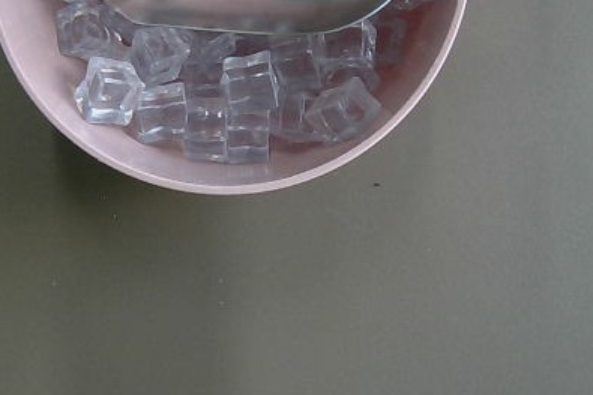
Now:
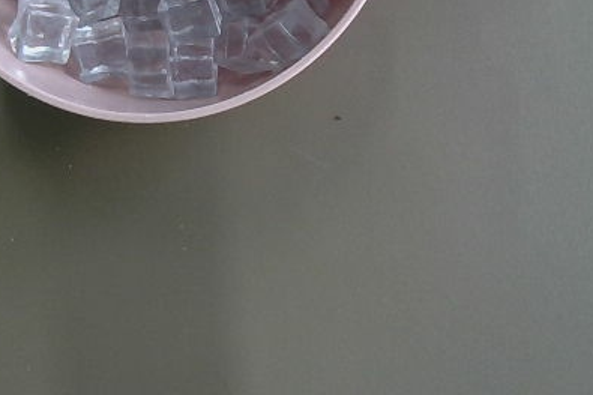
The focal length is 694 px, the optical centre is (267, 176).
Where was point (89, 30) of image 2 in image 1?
[150, 94]
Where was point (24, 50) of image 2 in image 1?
[92, 113]
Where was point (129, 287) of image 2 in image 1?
[165, 337]
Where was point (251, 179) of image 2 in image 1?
[289, 238]
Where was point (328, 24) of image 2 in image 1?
[381, 104]
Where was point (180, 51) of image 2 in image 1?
[237, 121]
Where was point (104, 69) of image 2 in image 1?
[162, 130]
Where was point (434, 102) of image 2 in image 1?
[470, 175]
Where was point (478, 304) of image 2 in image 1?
[502, 372]
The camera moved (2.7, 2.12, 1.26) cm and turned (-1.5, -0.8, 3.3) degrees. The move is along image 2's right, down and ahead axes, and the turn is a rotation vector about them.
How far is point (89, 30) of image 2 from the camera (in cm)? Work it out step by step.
Same point in image 1: (150, 94)
Lens distortion: small
Without the rotation = (150, 94) rotated by (1.5, 0.8, -3.3) degrees = (155, 82)
Shift in x = 155 - 89 = 66 px
Pixels from centre = 155 - 267 = -112 px
Depth = (focal length * move right - pixels from centre * move ahead) / shift = (694 * 2.7 - (-112) * 1.26) / 66 = (1873.8 - (-141.12)) / 66 = 2014.92 / 66 = 30.5 cm
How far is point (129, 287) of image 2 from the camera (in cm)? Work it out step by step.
Same point in image 1: (165, 337)
Lens distortion: small
Without the rotation = (165, 337) rotated by (1.5, 0.8, -3.3) degrees = (184, 323)
Shift in x = 184 - 129 = 55 px
Pixels from centre = 184 - 267 = -83 px
Depth = (focal length * move right - pixels from centre * move ahead) / shift = (694 * 2.7 - (-83) * 1.26) / 55 = (1873.8 - (-104.58)) / 55 = 1978.38 / 55 = 36.0 cm
